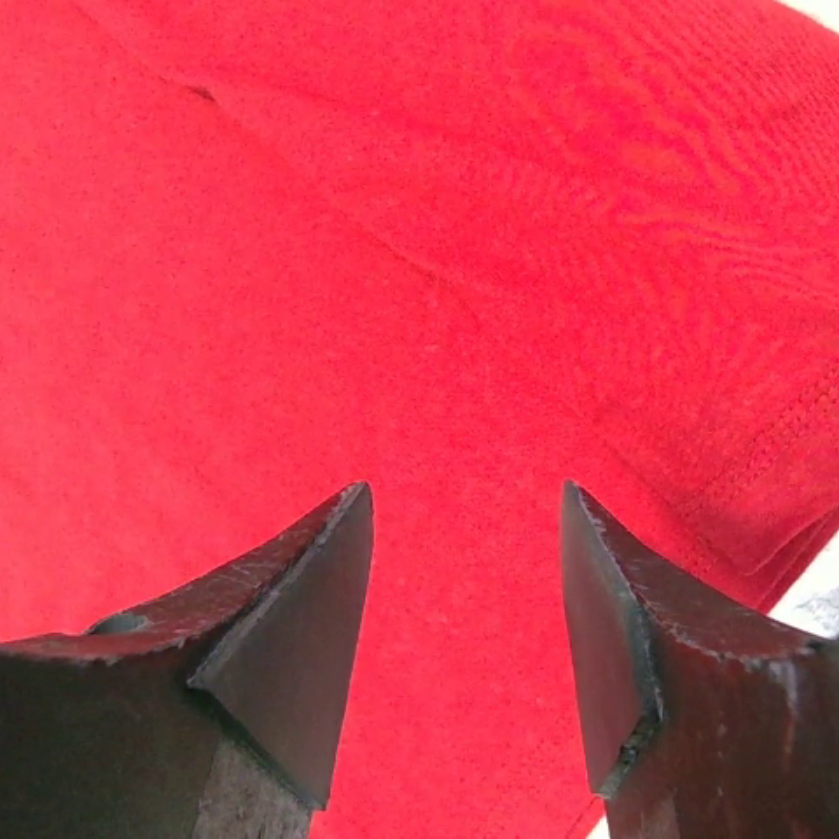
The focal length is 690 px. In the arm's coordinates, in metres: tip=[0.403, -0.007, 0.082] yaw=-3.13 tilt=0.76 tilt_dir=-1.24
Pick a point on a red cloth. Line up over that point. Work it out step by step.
Red cloth: pixel (257, 254)
Where the gripper would land: (536, 442)
Error right in the picture ≈ -0.096 m
Error up in the picture ≈ 0.059 m
Picture right, in the arm's axes = (cos(yaw), sin(yaw)) = (cos(-3.13), sin(-3.13)) = (-1.000, -0.012)
Picture up, in the arm's axes = (-sin(yaw), cos(yaw)) = (0.012, -1.000)
Move = error right × picture right + error up × picture up = -0.096 × (-1.000, -0.012) + 0.059 × (0.012, -1.000) = (0.097, -0.058) m
Goal = tip + move = (0.403, -0.007) + (0.097, -0.058) = (0.500, -0.065) m
Length of the move = √(0.097² + (-0.058)²) = 0.113 m
Already lined up (within 0.02 m)? 0.113 ≥ 0.02, so no
